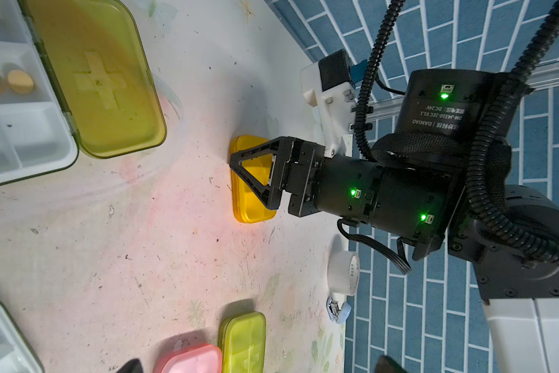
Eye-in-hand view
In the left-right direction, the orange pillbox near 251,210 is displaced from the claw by nine millimetres to the left.
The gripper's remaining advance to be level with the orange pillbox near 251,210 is two hundred seventeen millimetres.
